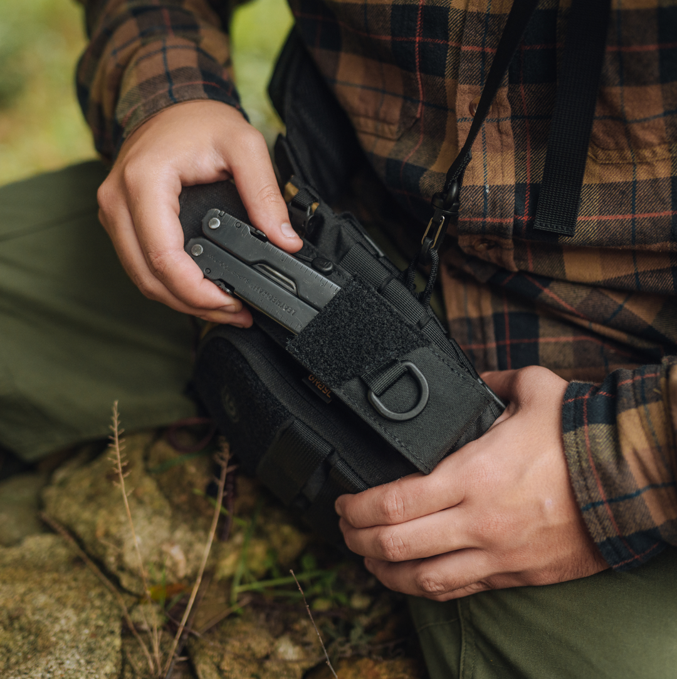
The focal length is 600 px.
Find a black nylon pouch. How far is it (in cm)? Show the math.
Location: (347, 350)
Edge pixels: (290, 37), (339, 542)
Span in the image = √((339 - 290)² + (542 - 37)²) = 507 px
Actual span ≈ 24.3 cm
Distance = focal length · actual span / span in the image = 600 · 24.3 / 507 = 28.8 cm
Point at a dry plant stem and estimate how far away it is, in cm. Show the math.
Location: (121, 484)
Edge pixels: (113, 405), (160, 669)
Span in the image = √((160 - 113)² + (669 - 405)²) = 268 px
Actual span ≈ 14.4 cm
Distance = focal length · actual span / span in the image = 600 · 14.4 / 268 = 32.2 cm
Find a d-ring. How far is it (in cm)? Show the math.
Location: (409, 412)
Edge pixels: (380, 414), (427, 380)
Span in the image = √((427 - 380)² + (414 - 380)²) = 58 px
Actual span ≈ 2.6 cm
Distance = focal length · actual span / span in the image = 600 · 2.6 / 58 = 26.9 cm
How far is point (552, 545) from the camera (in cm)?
26.2
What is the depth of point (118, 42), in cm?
37.1
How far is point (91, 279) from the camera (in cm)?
38.8
